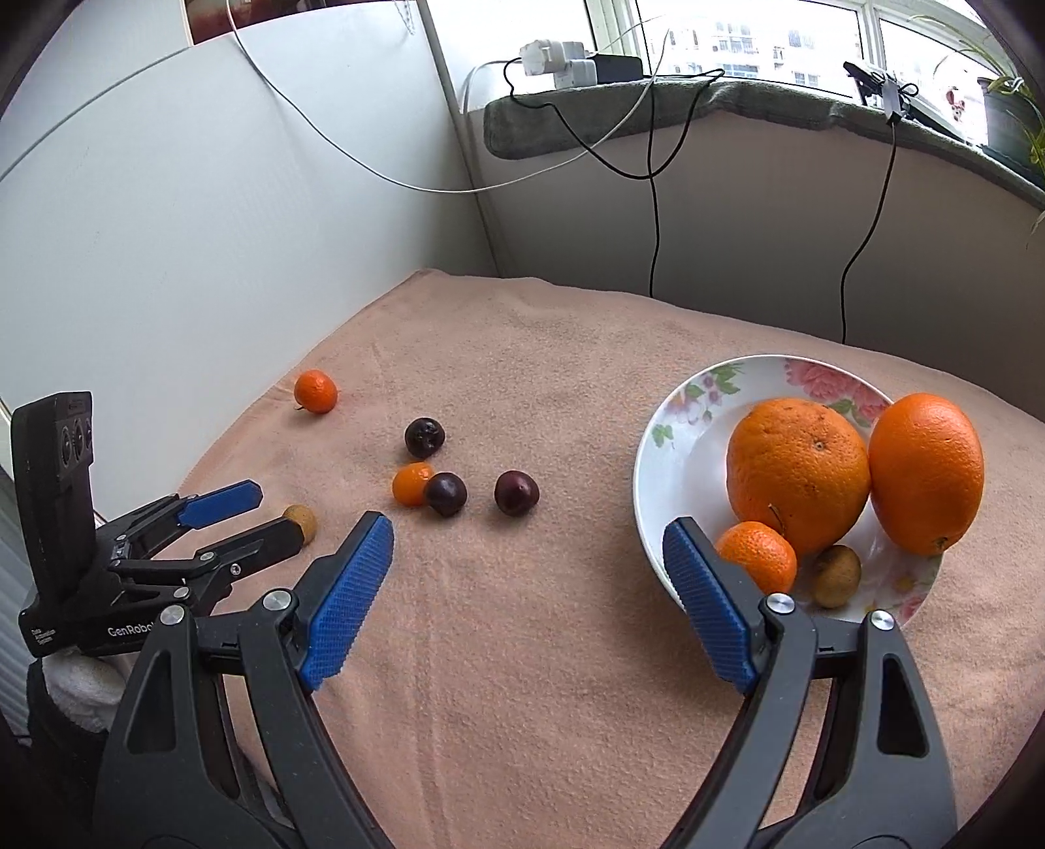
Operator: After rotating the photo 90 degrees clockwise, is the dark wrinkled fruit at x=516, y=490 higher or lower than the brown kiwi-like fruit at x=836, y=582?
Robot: higher
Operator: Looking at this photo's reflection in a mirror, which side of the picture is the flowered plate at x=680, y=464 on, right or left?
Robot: left
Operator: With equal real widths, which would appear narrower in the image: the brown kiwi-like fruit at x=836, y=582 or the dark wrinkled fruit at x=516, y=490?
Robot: the dark wrinkled fruit
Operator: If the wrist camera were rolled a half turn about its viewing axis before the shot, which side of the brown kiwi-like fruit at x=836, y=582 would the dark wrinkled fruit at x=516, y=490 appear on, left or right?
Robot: right
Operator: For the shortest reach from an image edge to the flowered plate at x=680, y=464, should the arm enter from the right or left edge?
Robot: right
